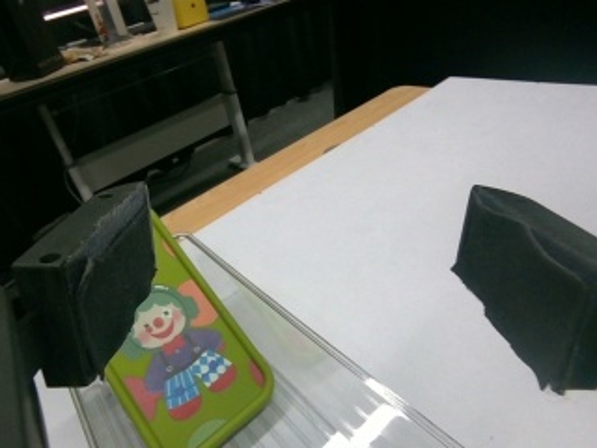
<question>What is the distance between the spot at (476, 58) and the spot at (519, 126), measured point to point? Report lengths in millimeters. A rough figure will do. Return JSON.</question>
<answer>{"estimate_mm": 723}</answer>
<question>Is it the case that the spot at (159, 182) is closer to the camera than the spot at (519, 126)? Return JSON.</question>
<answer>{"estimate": false}</answer>
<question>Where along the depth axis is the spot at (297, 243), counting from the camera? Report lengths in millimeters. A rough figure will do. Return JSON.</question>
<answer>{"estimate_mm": 364}</answer>
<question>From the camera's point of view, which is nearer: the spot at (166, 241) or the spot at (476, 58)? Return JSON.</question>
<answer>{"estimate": "spot at (166, 241)"}</answer>
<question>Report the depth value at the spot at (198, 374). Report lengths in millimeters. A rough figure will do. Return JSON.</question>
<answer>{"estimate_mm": 224}</answer>
